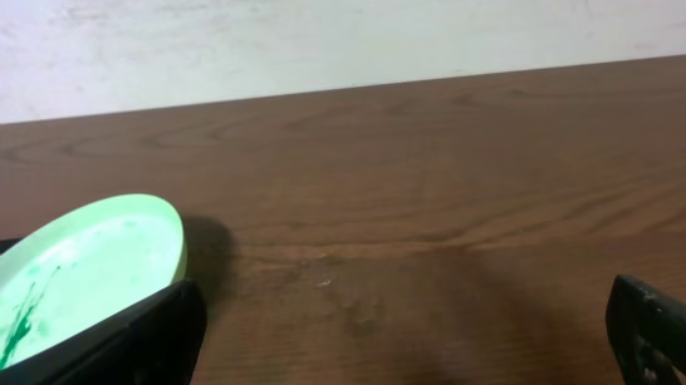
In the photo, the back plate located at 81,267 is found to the left of the gripper.
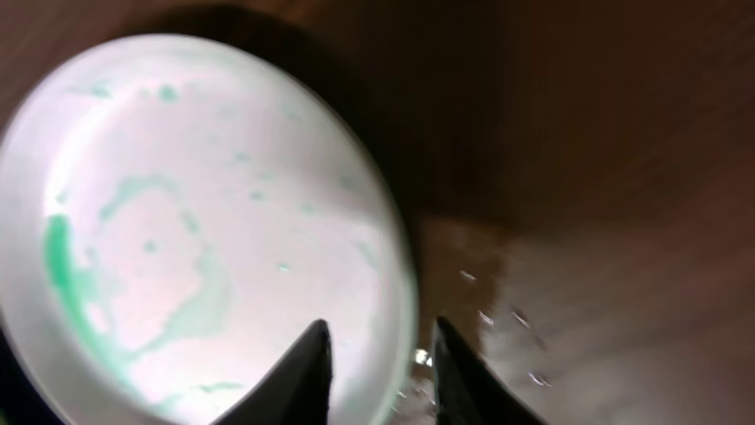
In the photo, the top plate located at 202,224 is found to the left of the gripper.
